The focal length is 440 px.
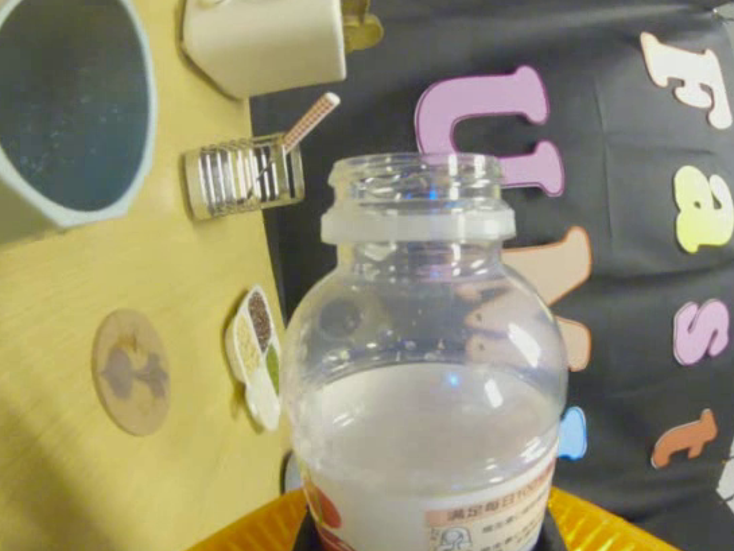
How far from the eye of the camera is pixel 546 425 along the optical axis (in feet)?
0.27

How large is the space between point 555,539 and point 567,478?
1049 mm

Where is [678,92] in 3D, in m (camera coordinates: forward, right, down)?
(0.853, 0.775, -0.586)

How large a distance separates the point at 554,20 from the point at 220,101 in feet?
2.58

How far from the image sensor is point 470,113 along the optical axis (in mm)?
810

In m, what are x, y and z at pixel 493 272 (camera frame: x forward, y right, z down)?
(0.090, 0.026, -0.001)

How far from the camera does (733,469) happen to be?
1062 mm

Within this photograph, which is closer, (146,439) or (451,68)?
(146,439)

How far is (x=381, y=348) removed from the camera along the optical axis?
0.08 metres

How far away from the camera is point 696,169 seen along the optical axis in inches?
34.83

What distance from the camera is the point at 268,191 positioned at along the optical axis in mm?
378

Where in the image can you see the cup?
(7, 120)

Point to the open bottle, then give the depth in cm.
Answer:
(424,402), 7.9 cm

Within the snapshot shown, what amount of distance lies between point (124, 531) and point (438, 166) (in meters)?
0.21

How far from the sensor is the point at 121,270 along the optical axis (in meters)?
0.23

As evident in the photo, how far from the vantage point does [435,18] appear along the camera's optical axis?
2.537 ft

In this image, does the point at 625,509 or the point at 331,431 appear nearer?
the point at 331,431

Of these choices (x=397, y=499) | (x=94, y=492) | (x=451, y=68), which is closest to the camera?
(x=397, y=499)

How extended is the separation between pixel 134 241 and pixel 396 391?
0.24m
